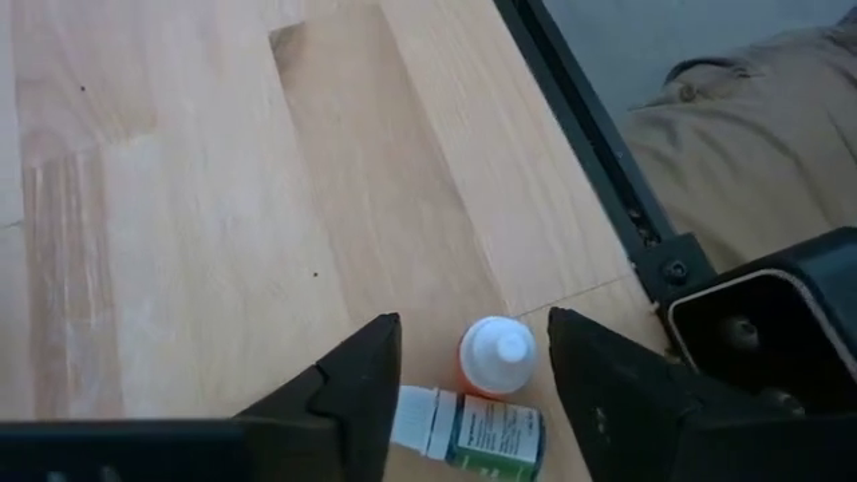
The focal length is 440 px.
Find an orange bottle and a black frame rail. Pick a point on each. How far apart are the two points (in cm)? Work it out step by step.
Orange bottle: pixel (497, 356), depth ~ 9.1 cm
Black frame rail: pixel (589, 147), depth ~ 15.3 cm
Gap in the image plane ~ 7.2 cm
Depth gap = 15.3 - 9.1 = 6.2 cm
Straight-line distance = sqrt(gap in the image plane**2 + depth gap**2) = sqrt(7.2**2 + 6.2**2) = 9.5 cm
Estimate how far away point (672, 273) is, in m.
0.136
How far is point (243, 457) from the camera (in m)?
0.036
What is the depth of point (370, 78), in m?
0.160
